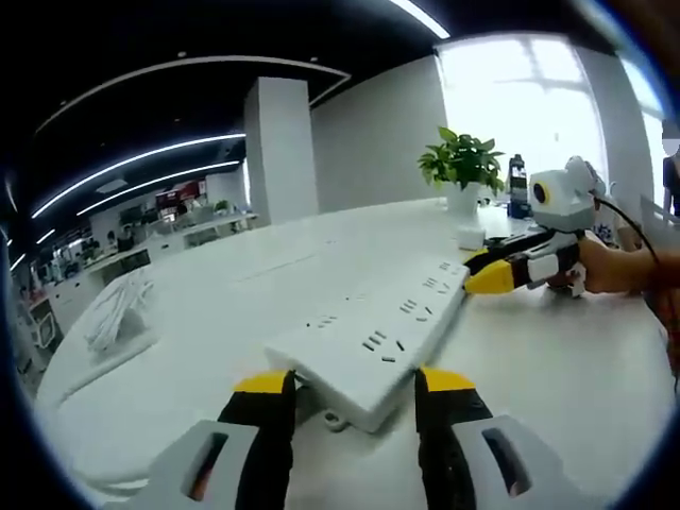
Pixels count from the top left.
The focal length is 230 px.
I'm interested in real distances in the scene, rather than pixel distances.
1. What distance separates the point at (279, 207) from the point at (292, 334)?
289 cm
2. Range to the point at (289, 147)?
263 cm
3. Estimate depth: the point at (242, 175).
471 cm
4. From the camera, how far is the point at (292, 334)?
12 cm
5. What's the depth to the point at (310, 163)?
290 cm
